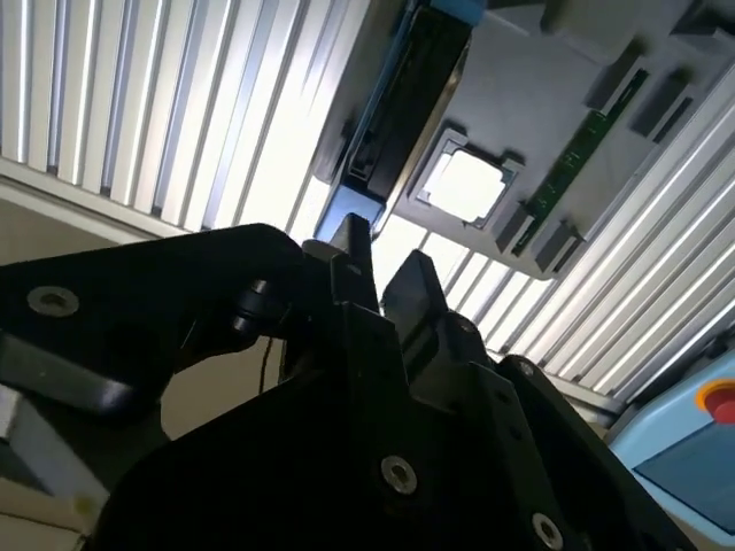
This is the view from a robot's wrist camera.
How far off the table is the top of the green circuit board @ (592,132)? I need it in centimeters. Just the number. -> 2.6
